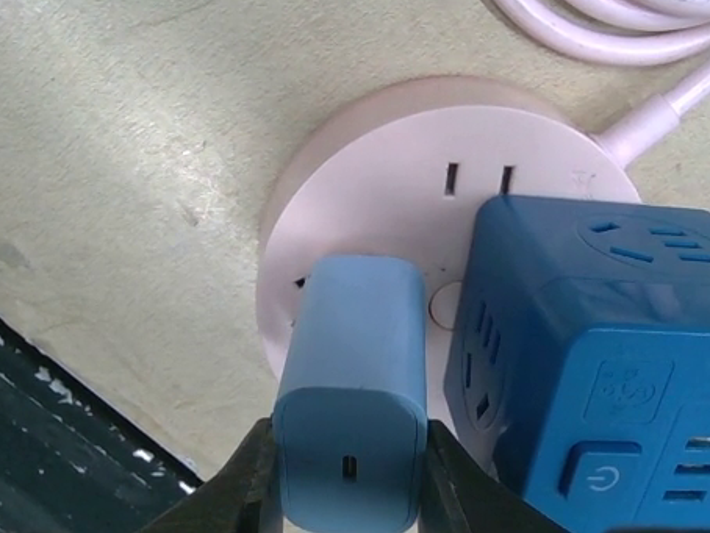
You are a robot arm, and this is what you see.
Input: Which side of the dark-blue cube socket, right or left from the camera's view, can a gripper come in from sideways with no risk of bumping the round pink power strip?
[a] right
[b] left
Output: [a] right
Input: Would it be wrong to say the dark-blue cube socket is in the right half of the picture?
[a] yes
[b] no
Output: [b] no
